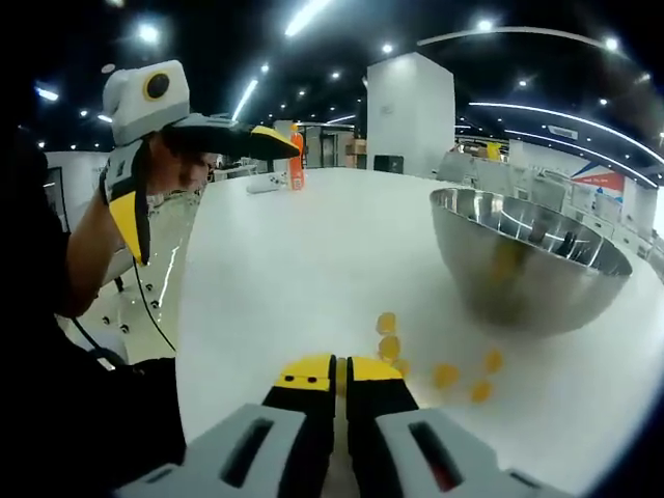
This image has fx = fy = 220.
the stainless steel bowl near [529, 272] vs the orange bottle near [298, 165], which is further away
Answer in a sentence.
Looking at the stainless steel bowl near [529, 272] and the orange bottle near [298, 165], the one further back is the orange bottle.
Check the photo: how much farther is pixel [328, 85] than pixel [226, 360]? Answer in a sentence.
Pixel [328, 85] is more remote from the camera than pixel [226, 360] by 143.5 inches.
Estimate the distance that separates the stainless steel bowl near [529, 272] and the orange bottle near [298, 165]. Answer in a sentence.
The actual distance between the stainless steel bowl near [529, 272] and the orange bottle near [298, 165] is close to 28.7 inches.
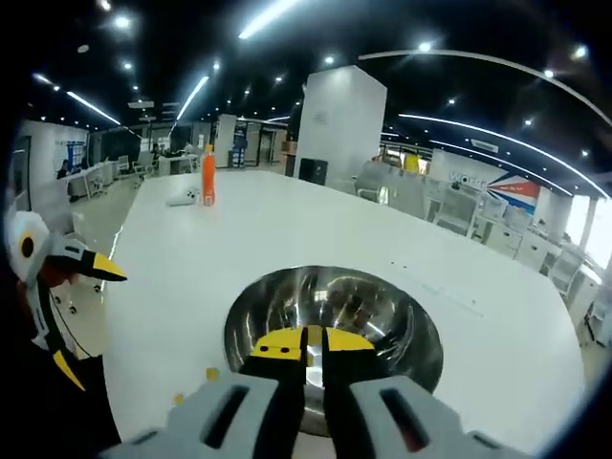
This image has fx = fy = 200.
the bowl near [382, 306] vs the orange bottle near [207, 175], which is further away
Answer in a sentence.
Looking at the bowl near [382, 306] and the orange bottle near [207, 175], the one further back is the orange bottle.
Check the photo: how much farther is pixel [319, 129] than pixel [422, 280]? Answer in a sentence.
Pixel [319, 129] is more remote from the camera than pixel [422, 280] by 99.9 inches.
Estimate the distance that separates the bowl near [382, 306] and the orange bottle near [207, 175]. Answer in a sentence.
The actual distance between the bowl near [382, 306] and the orange bottle near [207, 175] is close to 27.9 inches.
